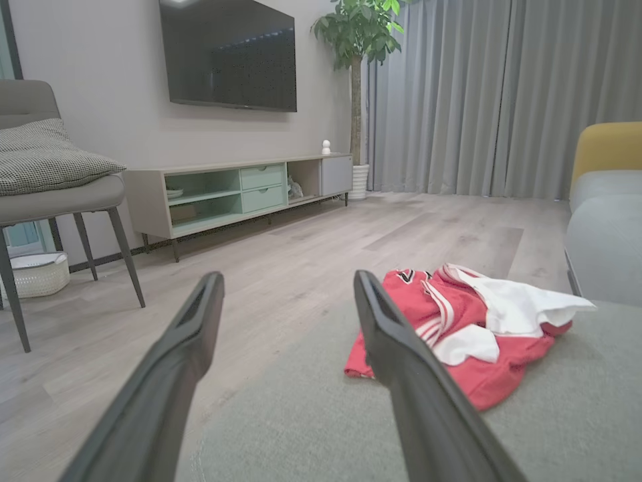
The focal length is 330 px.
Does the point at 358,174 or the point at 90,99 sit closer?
the point at 90,99

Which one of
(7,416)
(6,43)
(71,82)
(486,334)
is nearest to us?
(486,334)

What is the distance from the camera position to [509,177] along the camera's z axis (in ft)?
11.28

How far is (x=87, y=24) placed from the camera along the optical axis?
4.930 ft

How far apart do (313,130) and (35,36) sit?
2.20 meters

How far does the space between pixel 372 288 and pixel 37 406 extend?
1038 mm

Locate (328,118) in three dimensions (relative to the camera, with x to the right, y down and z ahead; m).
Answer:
(0.071, -1.224, 3.359)

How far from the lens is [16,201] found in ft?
2.90

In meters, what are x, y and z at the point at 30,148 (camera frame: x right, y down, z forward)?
(-1.025, -0.333, 1.048)

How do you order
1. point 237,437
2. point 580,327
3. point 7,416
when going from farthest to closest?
point 7,416, point 580,327, point 237,437

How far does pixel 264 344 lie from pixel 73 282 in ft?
3.86

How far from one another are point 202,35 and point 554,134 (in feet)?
10.18

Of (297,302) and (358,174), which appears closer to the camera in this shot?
(297,302)

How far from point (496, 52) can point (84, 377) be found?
13.109 ft

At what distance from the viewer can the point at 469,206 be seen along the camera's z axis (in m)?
3.07

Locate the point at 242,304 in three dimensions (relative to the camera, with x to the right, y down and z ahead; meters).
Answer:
(-0.308, 0.253, 1.255)

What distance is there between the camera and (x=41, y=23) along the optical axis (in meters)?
1.34

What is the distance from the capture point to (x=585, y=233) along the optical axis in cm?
116.3

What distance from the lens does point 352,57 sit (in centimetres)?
325.4

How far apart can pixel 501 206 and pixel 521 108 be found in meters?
1.02

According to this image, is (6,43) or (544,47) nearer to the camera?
(6,43)

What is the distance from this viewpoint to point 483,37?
10.820 ft

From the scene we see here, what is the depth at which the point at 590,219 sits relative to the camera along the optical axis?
47.27 inches
